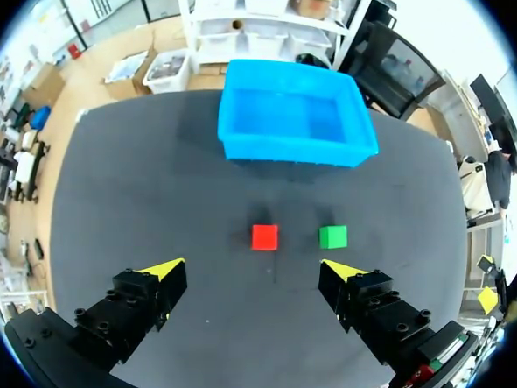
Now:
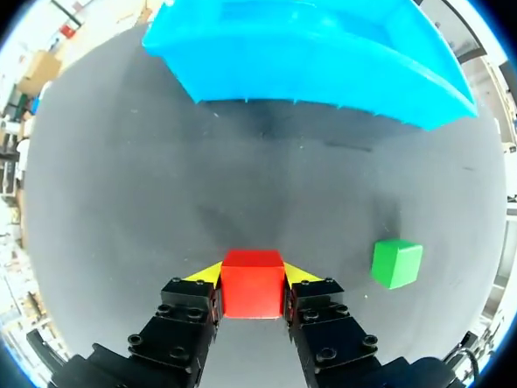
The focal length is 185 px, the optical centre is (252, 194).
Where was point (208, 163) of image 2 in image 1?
[234, 189]
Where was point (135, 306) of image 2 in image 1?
hidden
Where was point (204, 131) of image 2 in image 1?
[231, 173]
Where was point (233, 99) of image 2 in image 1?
[245, 159]
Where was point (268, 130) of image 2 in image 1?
[261, 175]
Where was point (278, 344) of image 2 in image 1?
[270, 293]
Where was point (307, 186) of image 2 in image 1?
[279, 200]
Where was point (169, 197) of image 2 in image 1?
[212, 204]
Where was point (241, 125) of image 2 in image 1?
[249, 172]
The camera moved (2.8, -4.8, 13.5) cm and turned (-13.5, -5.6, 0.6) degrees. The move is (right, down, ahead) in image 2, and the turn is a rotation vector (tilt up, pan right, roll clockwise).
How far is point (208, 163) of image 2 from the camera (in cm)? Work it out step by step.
Match in image 1: (234, 189)
Lens distortion: small
With the camera's turn undone = (234, 189) rotated by (13.5, 5.6, -0.6) degrees = (252, 144)
Parallax in x = 252 - 208 = 44 px
Pixels from centre = 252 - 252 = 0 px
Depth = (focal length * move right - pixels from centre * move ahead) / parallax = (185 * 2.8 - 0 * 13.5) / 44 = (518 - 0) / 44 = 518 / 44 = 11.8 cm
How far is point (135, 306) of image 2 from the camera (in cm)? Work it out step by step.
Match in image 1: hidden, so can't triangulate
Depth: about 12.1 cm
